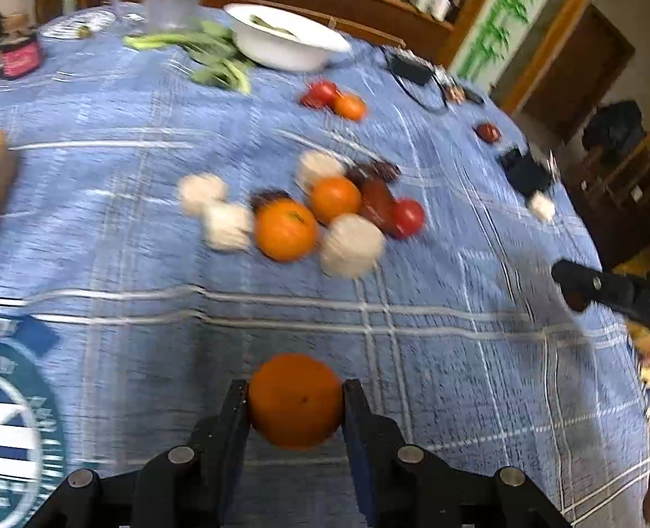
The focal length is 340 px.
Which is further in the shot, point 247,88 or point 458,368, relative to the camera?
point 247,88

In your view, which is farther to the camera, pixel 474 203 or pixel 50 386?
pixel 474 203

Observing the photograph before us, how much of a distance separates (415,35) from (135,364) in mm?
989

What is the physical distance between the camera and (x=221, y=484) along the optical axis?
0.213ft

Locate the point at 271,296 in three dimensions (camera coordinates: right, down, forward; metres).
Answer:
(-0.029, 0.018, 0.183)

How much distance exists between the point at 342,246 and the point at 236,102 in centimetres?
18.1

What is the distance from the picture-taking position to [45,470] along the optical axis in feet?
0.300

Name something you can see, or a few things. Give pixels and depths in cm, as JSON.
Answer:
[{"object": "blue tablecloth", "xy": [437, 370], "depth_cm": 18.9}, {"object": "white bowl", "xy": [286, 39], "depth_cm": 29.8}]

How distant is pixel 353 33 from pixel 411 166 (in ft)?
2.358

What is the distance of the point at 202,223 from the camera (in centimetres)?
19.5

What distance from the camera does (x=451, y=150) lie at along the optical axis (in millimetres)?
361

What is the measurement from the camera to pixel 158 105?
0.249 meters

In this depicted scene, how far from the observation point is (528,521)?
4.7 centimetres

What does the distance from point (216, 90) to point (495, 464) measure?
14.22 inches

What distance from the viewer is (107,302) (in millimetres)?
148

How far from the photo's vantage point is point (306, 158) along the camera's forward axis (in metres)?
0.232

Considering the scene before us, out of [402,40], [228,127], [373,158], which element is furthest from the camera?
[402,40]

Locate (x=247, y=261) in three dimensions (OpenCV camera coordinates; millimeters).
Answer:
(-44, -2, 191)
